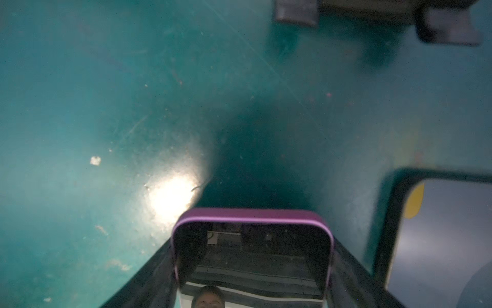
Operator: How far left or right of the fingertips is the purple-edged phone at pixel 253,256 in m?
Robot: 0.004 m right
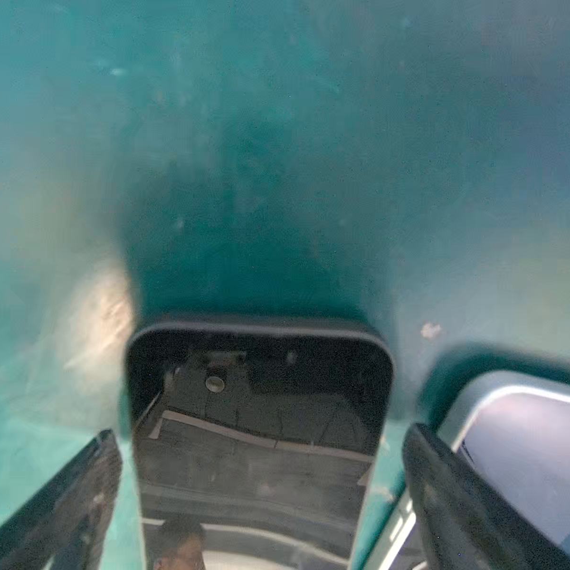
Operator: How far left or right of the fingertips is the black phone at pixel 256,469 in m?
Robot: 0.001 m right
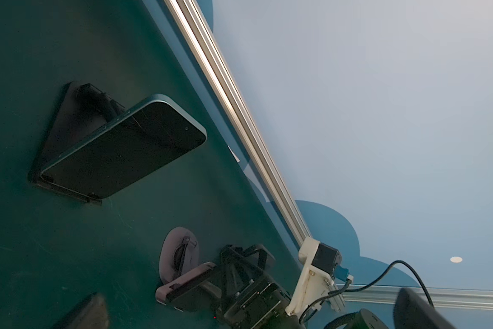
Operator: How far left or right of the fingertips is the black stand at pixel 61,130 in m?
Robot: 0.191 m left
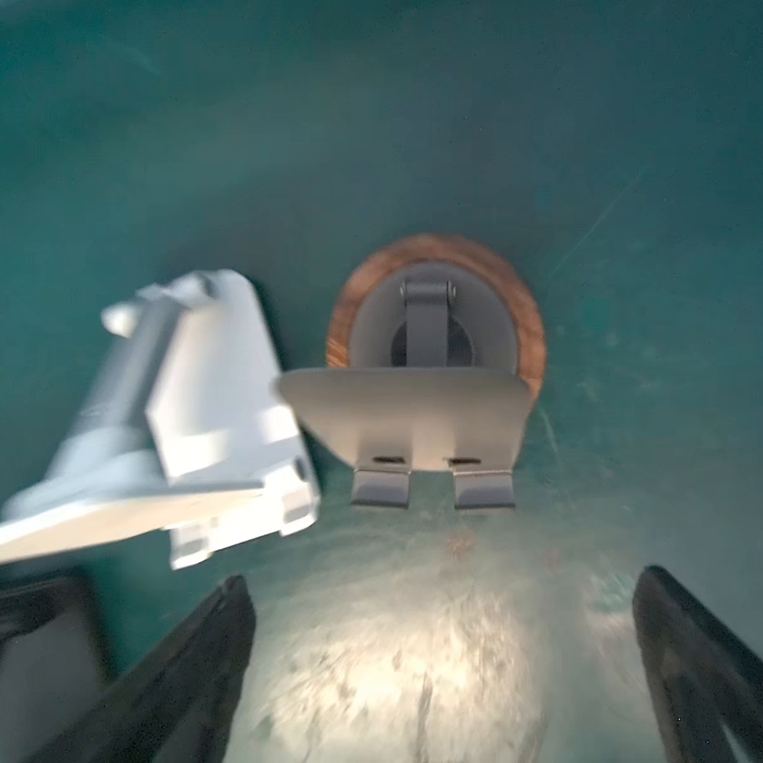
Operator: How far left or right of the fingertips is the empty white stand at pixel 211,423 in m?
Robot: 0.097 m left
